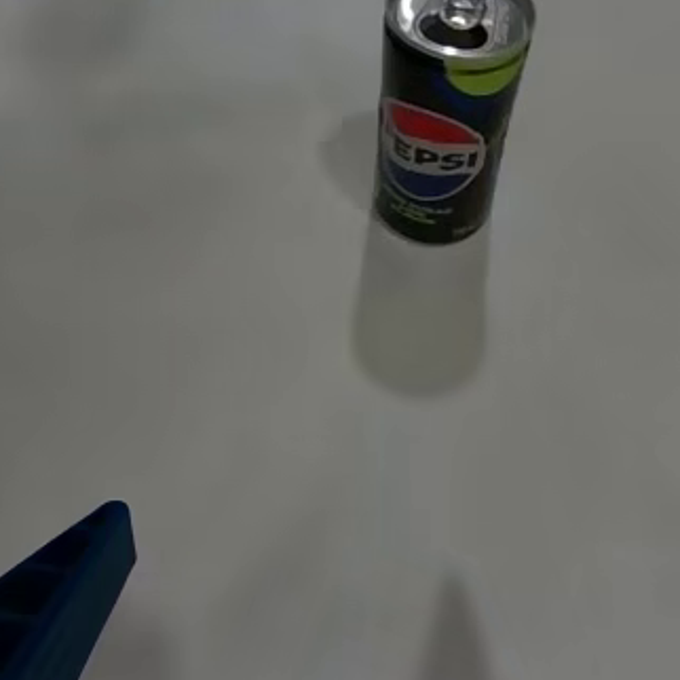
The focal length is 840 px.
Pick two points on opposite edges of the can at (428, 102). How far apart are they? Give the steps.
True size ≈ 4.6 cm
Edge pixels: (382, 100), (512, 107)
Apparent size = sqrt((512 - 382)^2 + (107 - 100)^2) = 130 px
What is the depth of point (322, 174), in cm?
36.2
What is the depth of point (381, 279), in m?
0.334
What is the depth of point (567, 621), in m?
0.265
